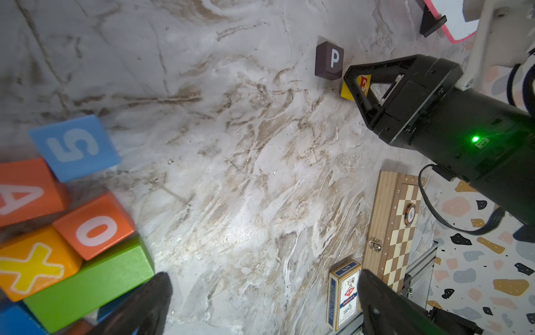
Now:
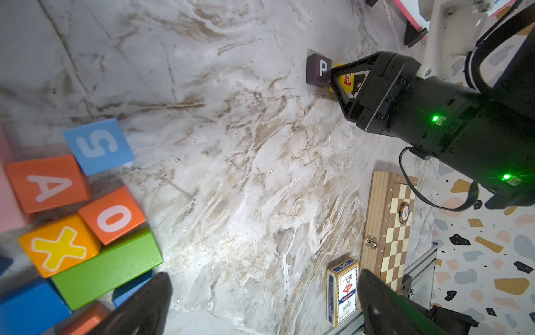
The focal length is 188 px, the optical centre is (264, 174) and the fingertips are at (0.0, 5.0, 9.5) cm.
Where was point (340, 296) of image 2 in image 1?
[341, 300]
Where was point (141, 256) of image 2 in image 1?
[129, 271]
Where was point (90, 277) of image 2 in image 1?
[70, 296]
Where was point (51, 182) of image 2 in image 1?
[17, 192]
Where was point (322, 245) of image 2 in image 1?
[325, 248]
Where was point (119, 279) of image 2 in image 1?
[105, 297]
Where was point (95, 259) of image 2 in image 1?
[75, 277]
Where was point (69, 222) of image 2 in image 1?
[41, 238]
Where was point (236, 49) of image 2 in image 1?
[238, 34]
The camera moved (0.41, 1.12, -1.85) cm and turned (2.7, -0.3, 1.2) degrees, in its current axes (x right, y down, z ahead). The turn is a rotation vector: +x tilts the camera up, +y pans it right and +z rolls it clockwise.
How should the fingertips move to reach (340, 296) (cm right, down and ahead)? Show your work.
Match in image 1: (341, 300)
Lens distortion: small
Without the rotation = (341, 300) rotated by (-2.7, 0.3, -1.2) degrees = (348, 312)
Disparity in y = 312 - 296 = 16 px
Pixels from centre = 312 - 174 = 138 px
Depth = (focal length × move down - pixels from centre × move ahead) / disparity = (188 × 1.12 - 138 × (-1.85)) / 16 = (210.56 - (-255.3)) / 16 = 465.86 / 16 = 29.1 cm
Right of the camera ≈ 11.8 cm
Down from the camera ≈ 17.7 cm
From the fingertips = (right, down, depth) - fingertips = (11.8, 17.7, 29.1) - (0.0, 5.0, 9.5) = (11.8, 12.7, 19.6) cm
Would closing now pinch that exact spot? no
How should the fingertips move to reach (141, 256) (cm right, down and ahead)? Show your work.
Match in image 1: (129, 271)
Lens distortion: small
Without the rotation = (129, 271) rotated by (-2.7, 0.3, -1.2) degrees = (129, 285)
Disparity in y = 285 - 256 = 29 px
Pixels from centre = 285 - 174 = 111 px
Depth = (focal length × move down - pixels from centre × move ahead) / disparity = (188 × 1.12 - 111 × (-1.85)) / 29 = (210.56 - (-205.35)) / 29 = 415.91 / 29 = 14.3 cm
Right of the camera ≈ -9.4 cm
Down from the camera ≈ 5.9 cm
From the fingertips = (right, down, depth) - fingertips = (-9.4, 5.9, 14.3) - (0.0, 5.0, 9.5) = (-9.4, 0.9, 4.8) cm
Would closing now pinch that exact spot? no
